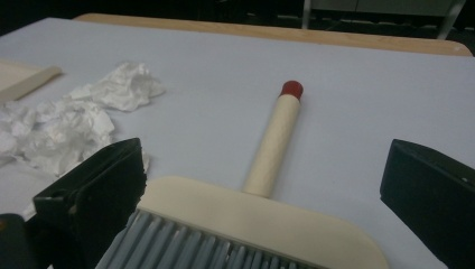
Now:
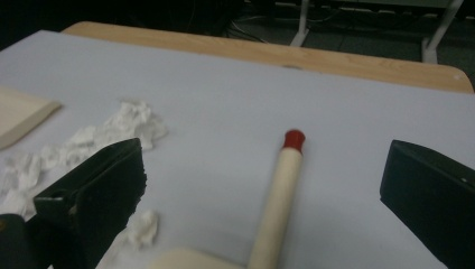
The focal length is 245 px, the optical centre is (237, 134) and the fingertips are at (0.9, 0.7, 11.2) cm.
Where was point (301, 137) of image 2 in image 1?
[300, 87]
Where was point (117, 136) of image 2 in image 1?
[114, 88]
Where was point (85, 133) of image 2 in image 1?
[83, 90]
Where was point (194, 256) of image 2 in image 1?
[187, 181]
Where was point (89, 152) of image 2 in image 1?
[84, 105]
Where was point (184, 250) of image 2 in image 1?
[177, 177]
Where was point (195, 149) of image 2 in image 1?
[191, 104]
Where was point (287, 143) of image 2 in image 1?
[285, 91]
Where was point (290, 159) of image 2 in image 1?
[288, 103]
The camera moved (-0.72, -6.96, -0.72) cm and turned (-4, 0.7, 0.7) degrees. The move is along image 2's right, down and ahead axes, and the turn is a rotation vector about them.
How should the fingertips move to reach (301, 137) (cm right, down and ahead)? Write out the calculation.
Same point in image 1: (300, 87)
Lens distortion: small
With the camera's turn undone = (300, 87) rotated by (4, -0.7, -0.7) degrees = (297, 68)
Parallax in y = 68 − 137 = -69 px
Pixels from centre = 68 − 134 = -66 px
Depth = (focal length × move down − pixels from centre × move ahead) / parallax = (245 × (-6.96) − (-66) × (-0.72)) / (-69) = (-1705.2 − 47.52) / (-69) = -1752.72 / (-69) = 25.4 cm
Right of the camera = (x − centre x) × depth / focal length = (301 − 237) × 25.4 / 245 = 6.6 cm
Down from the camera = (y − centre y) × depth / focal length = (137 − 134) × 25.4 / 245 = 0.3 cm
From the fingertips = (right, down, depth) − fingertips = (6.6, 0.3, 25.4) − (0.9, 0.7, 11.2) = (5.7, -0.4, 14.2) cm
Between the fingers? no
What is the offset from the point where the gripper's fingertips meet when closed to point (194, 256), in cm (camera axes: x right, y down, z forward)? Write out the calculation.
Same point in image 1: (187, 181)
Lens distortion: small
With the camera's turn undone = (187, 181) rotated by (4, -0.7, -0.7) degrees = (185, 164)
Parallax in y = 164 − 256 = -92 px
Pixels from centre = 164 − 134 = 30 px
Depth = (focal length × move down − pixels from centre × move ahead) / parallax = (245 × (-6.96) − 30 × (-0.72)) / (-92) = (-1705.2 − (-21.6)) / (-92) = -1683.6 / (-92) = 18.3 cm
Right of the camera = (x − centre x) × depth / focal length = (194 − 237) × 18.3 / 245 = -3.2 cm
Down from the camera = (y − centre y) × depth / focal length = (256 − 134) × 18.3 / 245 = 9.1 cm
From the fingertips = (right, down, depth) − fingertips = (-3.2, 9.1, 18.3) − (0.9, 0.7, 11.2) = (-4.1, 8.4, 7.1) cm
Between the fingers? no
